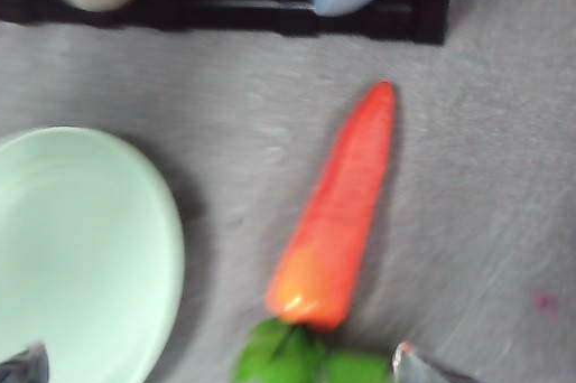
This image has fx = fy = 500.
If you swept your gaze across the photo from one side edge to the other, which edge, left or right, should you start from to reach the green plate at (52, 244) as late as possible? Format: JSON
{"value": "right"}
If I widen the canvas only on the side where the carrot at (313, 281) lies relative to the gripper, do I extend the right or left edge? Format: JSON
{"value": "right"}
